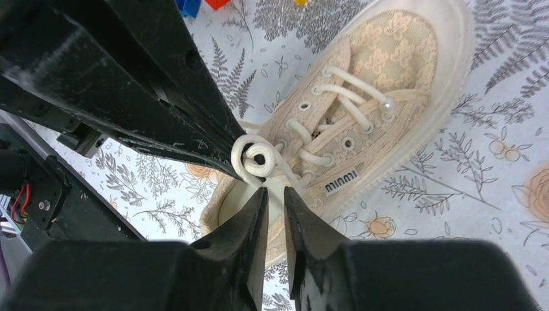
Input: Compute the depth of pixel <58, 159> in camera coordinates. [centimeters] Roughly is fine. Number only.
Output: 39
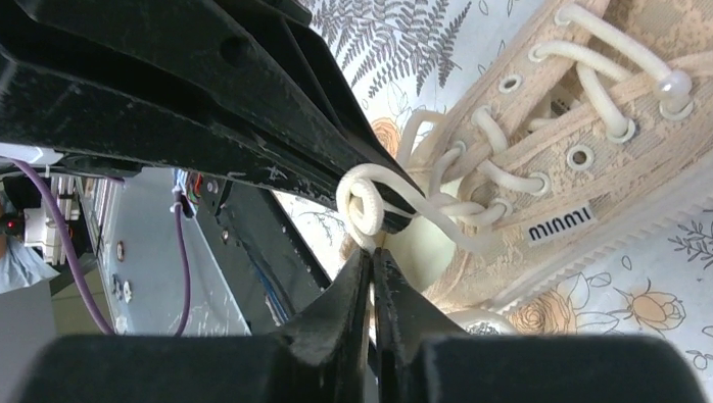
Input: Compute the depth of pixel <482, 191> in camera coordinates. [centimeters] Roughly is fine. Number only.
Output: 16
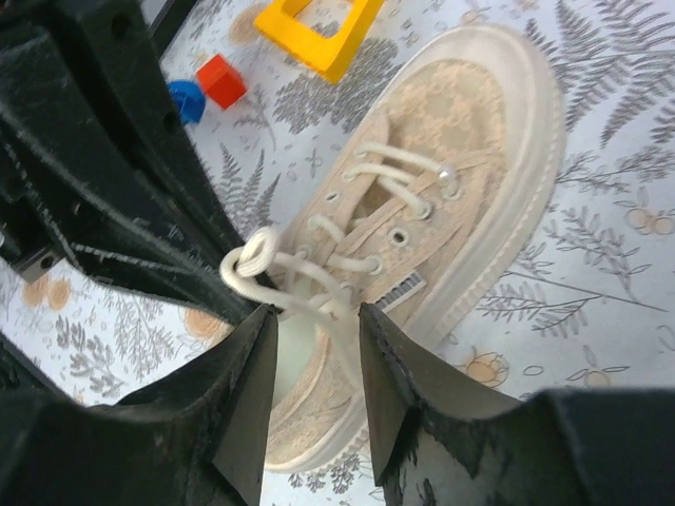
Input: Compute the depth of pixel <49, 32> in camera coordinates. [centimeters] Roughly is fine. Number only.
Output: 12
